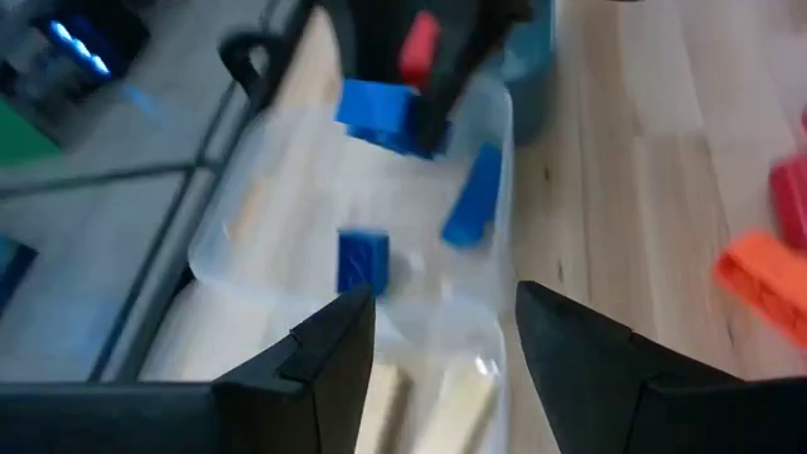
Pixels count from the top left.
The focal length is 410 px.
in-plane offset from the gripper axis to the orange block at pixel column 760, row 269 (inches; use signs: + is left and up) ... [-6.3, -1.1]
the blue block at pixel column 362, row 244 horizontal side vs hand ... left
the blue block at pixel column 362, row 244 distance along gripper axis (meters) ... 0.161
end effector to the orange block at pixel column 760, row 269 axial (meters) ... 0.080
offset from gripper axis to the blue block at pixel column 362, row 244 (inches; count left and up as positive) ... [1.6, -1.9]
